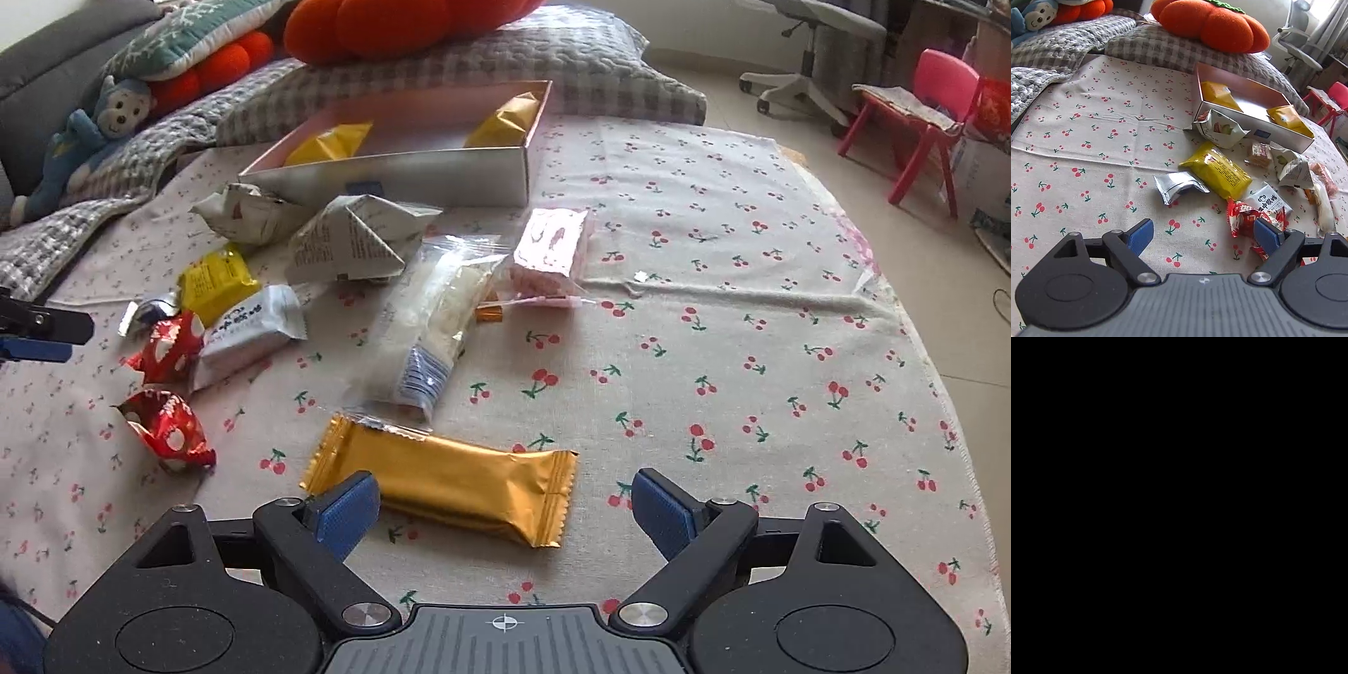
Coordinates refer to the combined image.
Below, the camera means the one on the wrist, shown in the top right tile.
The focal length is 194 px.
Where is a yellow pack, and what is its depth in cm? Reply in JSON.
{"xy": [1218, 170], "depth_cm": 23.1}
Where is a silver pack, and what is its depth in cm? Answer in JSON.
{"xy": [1176, 185], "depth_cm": 20.3}
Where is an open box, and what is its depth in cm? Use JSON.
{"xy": [1280, 133], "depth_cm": 32.4}
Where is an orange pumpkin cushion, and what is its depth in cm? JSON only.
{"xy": [1212, 23], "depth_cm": 34.4}
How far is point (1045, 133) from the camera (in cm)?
19.1
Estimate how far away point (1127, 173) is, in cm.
20.8
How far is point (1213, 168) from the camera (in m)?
0.228
